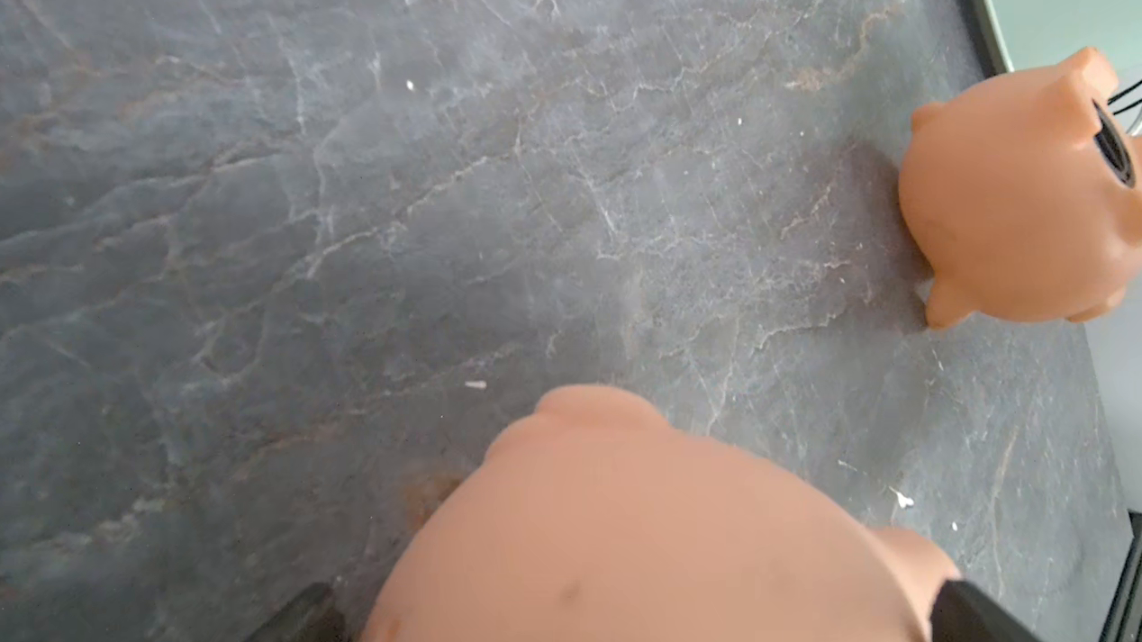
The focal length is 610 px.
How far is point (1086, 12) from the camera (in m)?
0.422
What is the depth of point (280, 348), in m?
0.123
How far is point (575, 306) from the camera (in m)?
0.175
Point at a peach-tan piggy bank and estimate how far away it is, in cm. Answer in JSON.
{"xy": [1027, 183], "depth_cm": 26.4}
